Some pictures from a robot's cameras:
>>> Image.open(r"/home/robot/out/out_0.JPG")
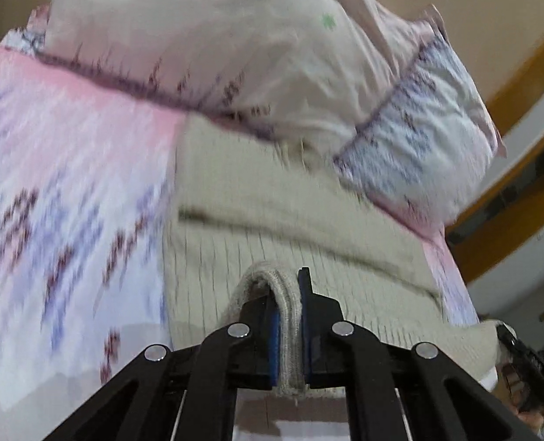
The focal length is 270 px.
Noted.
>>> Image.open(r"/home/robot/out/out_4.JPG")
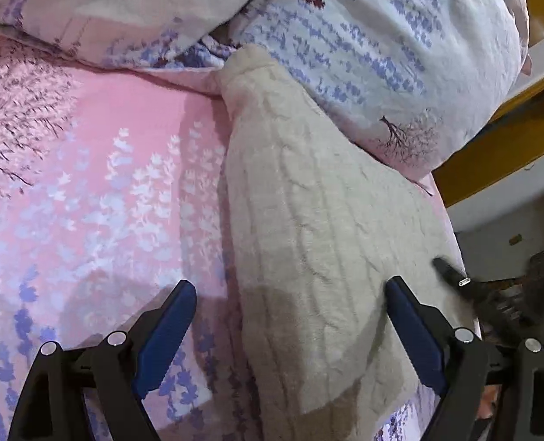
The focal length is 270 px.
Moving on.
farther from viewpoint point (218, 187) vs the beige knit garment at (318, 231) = point (218, 187)
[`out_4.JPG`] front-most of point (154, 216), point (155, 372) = point (155, 372)
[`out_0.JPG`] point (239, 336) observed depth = 7.7 cm
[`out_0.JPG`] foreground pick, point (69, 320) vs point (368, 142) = point (69, 320)
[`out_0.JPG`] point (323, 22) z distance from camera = 26.3 cm
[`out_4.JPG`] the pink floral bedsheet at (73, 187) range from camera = 9.5 cm
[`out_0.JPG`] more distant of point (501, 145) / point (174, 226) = point (501, 145)
